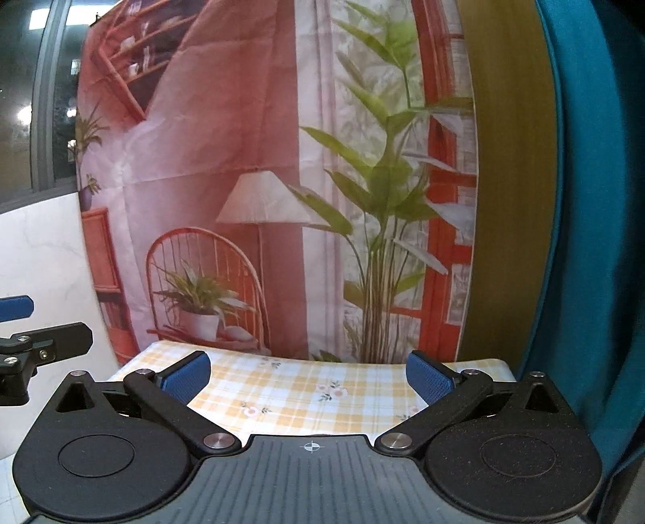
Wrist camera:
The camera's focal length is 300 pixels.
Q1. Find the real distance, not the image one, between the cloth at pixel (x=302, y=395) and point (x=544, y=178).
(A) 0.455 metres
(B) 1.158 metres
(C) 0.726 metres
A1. (C) 0.726 metres

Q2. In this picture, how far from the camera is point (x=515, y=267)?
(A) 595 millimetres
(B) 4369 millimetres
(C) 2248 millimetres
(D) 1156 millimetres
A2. (A) 595 millimetres

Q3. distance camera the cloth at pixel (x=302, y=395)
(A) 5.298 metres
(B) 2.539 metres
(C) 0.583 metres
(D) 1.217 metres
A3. (C) 0.583 metres

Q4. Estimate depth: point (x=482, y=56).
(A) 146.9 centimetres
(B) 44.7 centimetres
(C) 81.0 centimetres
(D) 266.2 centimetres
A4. (B) 44.7 centimetres

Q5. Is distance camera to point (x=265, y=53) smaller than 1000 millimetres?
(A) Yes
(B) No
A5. (A) Yes

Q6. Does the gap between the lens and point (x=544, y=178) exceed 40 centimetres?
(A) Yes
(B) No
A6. (A) Yes

